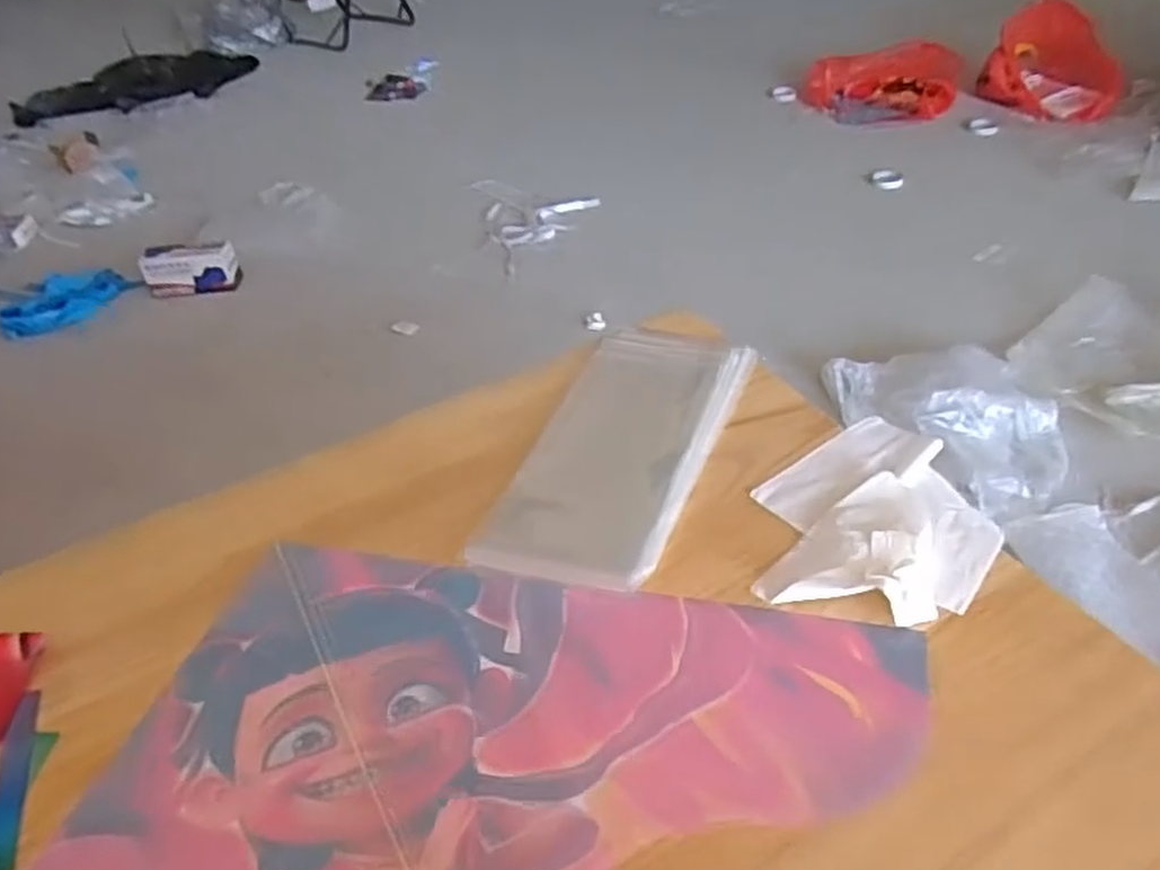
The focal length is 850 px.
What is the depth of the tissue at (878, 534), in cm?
69.5
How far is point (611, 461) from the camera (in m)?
0.775
